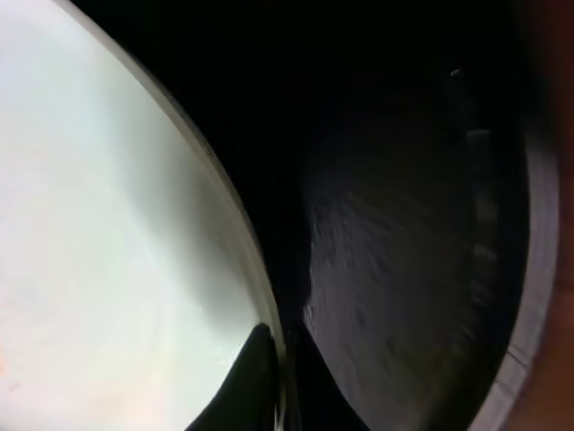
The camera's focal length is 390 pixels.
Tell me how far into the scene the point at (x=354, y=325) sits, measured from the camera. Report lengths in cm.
16.8 cm

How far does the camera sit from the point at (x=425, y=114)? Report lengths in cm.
14.0 cm

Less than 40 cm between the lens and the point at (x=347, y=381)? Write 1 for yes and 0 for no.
1

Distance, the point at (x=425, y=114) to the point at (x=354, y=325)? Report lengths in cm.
9.0 cm

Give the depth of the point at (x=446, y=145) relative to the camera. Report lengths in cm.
14.5 cm

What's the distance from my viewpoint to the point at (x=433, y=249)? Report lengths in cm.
15.9 cm

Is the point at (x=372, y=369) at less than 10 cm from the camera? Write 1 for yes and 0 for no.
0

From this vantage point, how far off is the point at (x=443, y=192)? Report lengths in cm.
15.1 cm

